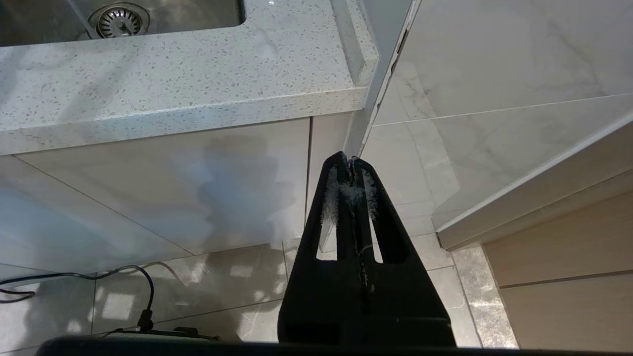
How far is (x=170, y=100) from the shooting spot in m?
0.291

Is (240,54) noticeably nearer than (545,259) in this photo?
Yes

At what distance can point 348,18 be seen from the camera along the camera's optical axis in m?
0.303

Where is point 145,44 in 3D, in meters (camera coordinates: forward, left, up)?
(0.318, 0.175, 0.139)

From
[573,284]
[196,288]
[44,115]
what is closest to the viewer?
[44,115]

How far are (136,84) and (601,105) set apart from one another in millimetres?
534

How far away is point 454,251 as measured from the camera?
1.052m

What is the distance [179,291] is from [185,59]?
81.0 centimetres

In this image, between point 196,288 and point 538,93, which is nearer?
point 538,93

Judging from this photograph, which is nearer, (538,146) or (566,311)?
(538,146)

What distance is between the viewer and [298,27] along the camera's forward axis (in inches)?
13.22

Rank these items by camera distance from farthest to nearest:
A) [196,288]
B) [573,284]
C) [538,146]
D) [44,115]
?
[196,288] → [573,284] → [538,146] → [44,115]

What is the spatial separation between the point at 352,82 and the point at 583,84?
10.17 inches

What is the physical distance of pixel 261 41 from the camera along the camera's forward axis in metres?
0.326

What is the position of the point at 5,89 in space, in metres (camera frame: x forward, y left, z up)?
(0.291, 0.292, 0.085)

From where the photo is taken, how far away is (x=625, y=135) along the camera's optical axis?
42.8 cm

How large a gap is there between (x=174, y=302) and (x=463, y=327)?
87.3cm

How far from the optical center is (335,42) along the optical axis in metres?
0.327

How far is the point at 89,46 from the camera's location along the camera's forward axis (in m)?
0.314

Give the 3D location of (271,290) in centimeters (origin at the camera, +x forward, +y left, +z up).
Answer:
(95.1, 13.6, -33.5)

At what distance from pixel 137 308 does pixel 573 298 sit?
1138mm

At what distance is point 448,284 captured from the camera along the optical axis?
1.023 metres

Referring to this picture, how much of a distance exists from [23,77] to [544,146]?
0.656 meters
